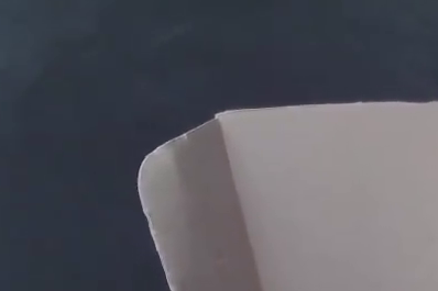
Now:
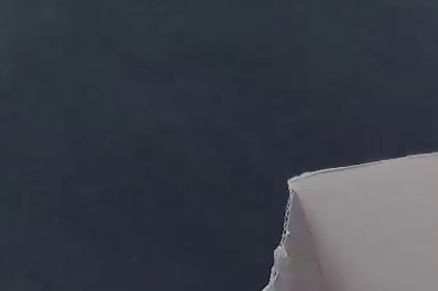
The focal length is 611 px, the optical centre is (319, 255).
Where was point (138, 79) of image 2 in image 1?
[149, 80]
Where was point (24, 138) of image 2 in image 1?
[57, 120]
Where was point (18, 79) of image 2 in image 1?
[53, 77]
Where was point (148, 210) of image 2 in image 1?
hidden
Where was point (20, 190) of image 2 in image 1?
[52, 156]
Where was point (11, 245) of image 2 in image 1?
[42, 192]
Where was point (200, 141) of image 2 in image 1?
[195, 126]
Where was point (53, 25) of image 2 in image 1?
[82, 37]
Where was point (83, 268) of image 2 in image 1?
[96, 210]
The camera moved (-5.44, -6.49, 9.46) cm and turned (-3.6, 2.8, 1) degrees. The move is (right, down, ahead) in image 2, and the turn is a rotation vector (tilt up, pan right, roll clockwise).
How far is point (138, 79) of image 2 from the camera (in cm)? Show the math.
Match in image 1: (149, 80)
Lens distortion: too large to triangulate
Depth by eye ~ 44.3 cm
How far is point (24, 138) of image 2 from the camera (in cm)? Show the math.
Match in image 1: (57, 120)
Lens distortion: too large to triangulate
Depth by eye ~ 36.9 cm
